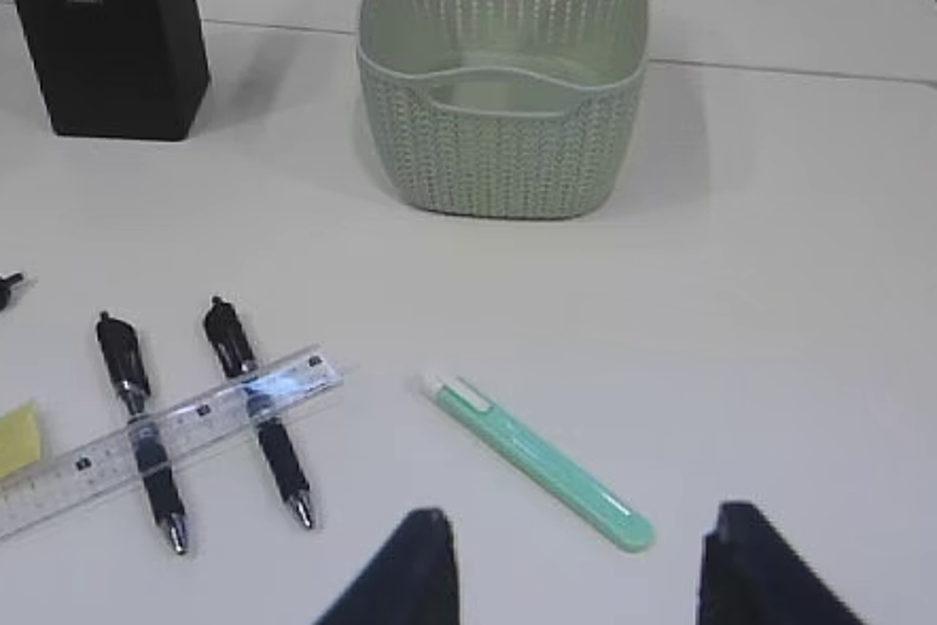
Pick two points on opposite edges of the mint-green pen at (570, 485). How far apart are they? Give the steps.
Actual size ≈ 12.6 cm
Opposite edges: (431, 376), (648, 546)
Apparent size = √((648 - 431)² + (546 - 376)²) = 276 px
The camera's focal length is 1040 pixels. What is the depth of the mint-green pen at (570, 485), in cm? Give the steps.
Distance from the camera = focal length · actual size / apparent size = 1040 · 12.6 / 276 = 47.5 cm
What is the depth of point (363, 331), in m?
0.508
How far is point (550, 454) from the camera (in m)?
0.447
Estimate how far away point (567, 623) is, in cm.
39.9
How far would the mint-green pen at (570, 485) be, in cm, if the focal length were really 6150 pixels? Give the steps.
Distance from the camera = focal length · actual size / apparent size = 6150 · 12.6 / 276 = 280.8 cm
